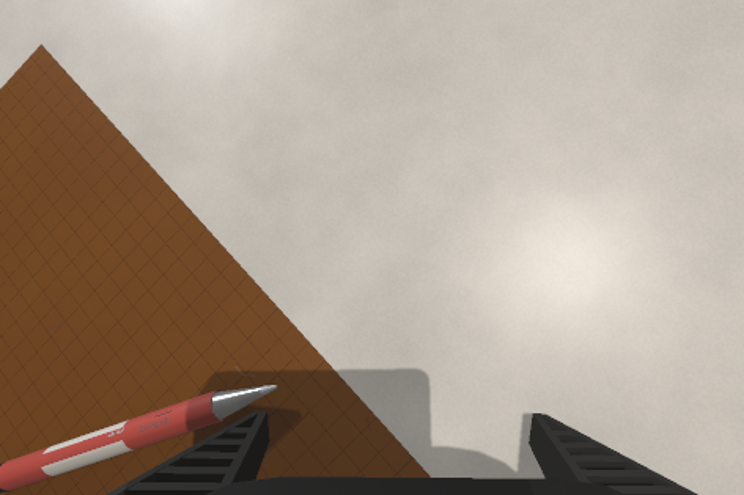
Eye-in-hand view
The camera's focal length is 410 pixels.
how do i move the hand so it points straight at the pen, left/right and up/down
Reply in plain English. Roughly 9.6 cm left and 1.5 cm down.
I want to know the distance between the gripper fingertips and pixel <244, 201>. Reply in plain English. I'd put it at 9.9 cm.
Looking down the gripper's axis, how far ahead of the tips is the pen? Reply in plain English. 1.6 cm in the pointing direction.
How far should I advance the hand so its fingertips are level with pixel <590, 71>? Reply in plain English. I'd say 4.5 cm.
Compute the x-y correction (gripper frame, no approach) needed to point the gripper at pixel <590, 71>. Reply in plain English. 6.5 cm right and 10.6 cm up in the end effector's frame.
